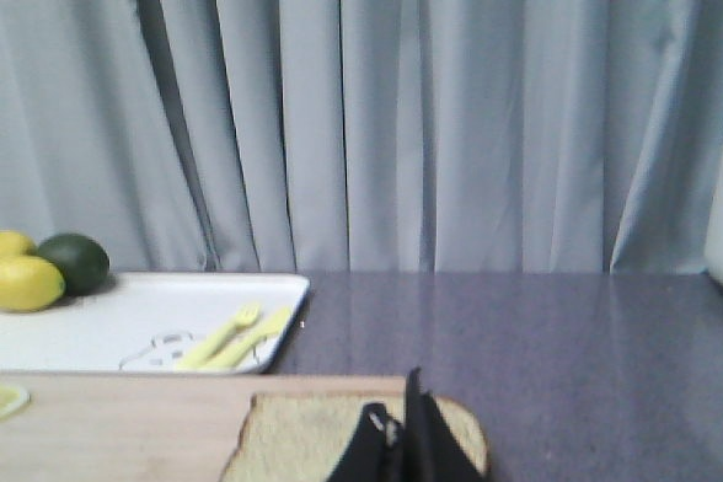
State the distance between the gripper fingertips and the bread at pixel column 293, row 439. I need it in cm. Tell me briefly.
Straight-line range from the fingertips to the bread at pixel column 293, row 439: 23.9 centimeters.

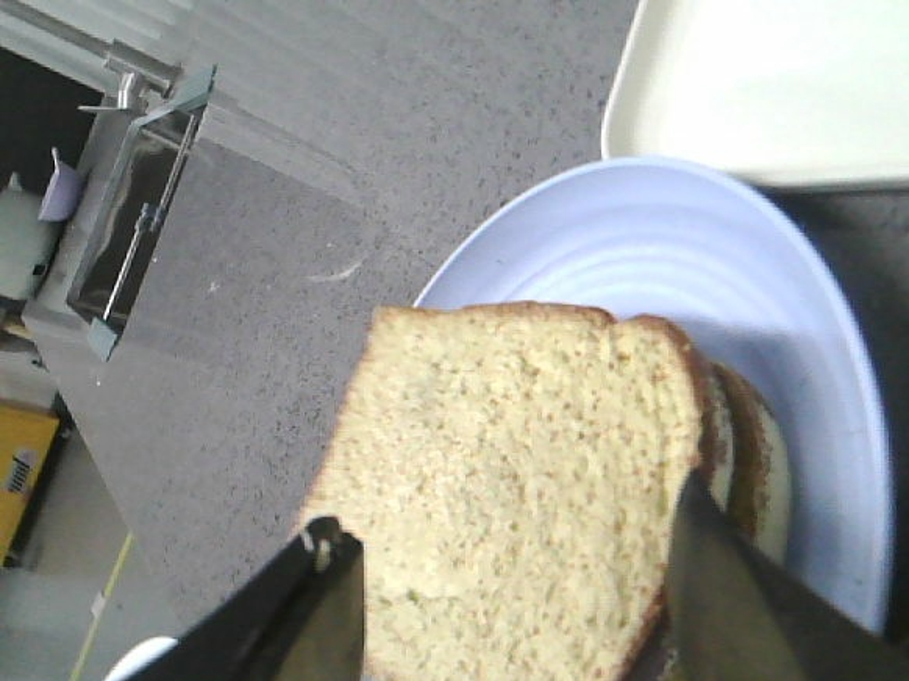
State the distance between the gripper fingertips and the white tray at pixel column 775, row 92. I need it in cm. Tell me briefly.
Straight-line range from the fingertips to the white tray at pixel column 775, row 92: 18.1 centimeters.

